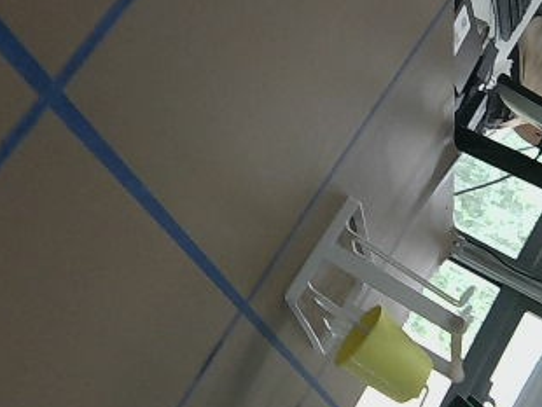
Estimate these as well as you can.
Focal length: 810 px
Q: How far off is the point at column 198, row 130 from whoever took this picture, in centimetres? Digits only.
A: 53.7
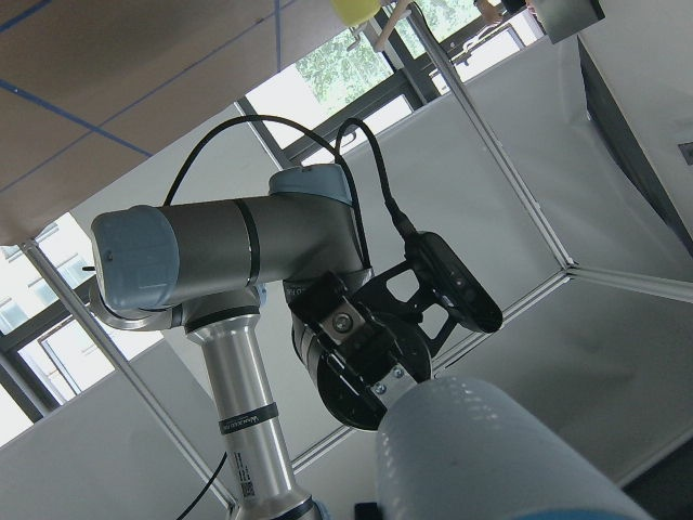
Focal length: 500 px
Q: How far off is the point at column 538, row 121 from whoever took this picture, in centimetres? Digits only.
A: 286.3
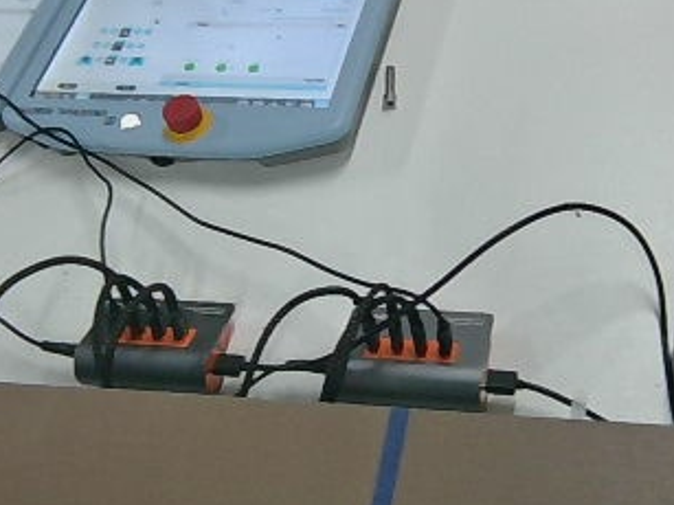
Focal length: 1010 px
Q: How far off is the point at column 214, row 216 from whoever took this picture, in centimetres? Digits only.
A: 76.3
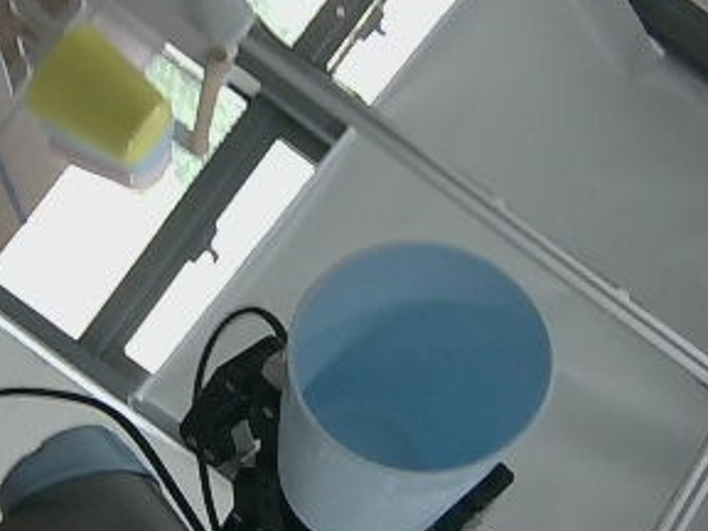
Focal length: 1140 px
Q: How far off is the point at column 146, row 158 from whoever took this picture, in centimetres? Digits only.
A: 84.5
